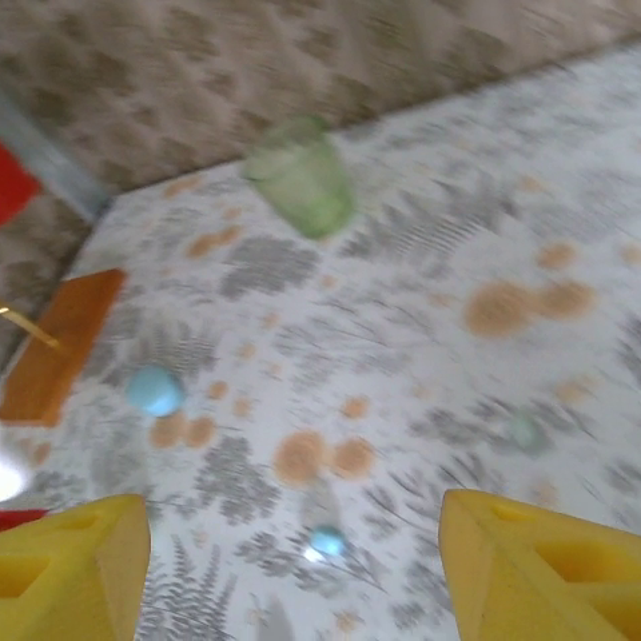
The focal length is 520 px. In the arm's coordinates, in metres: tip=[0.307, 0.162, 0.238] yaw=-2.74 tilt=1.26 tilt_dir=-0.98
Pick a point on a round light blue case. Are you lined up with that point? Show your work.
Round light blue case: at (154, 391)
Going straight down, the gripper lands: below the picture
Offset right in the picture ≈ -0.247 m
Offset up in the picture ≈ 0.237 m
Picture right, in the arm's axes = (cos(yaw), sin(yaw)) = (cos(-2.74), sin(-2.74)) = (-0.920, -0.391)
Picture up, in the arm's axes = (-sin(yaw), cos(yaw)) = (0.391, -0.920)
Move = offset right * picture right + offset up * picture up = -0.247 * (-0.920, -0.391) + 0.237 * (0.391, -0.920) = (0.320, -0.121) m
Goal = tip + move = (0.307, 0.162) + (0.320, -0.121) = (0.627, 0.041) m
Distance to move = sqrt(0.320^2 + (-0.121)^2) = 0.342 m
Lined up (within 0.02 m)? 0.342 >= 0.02, so no
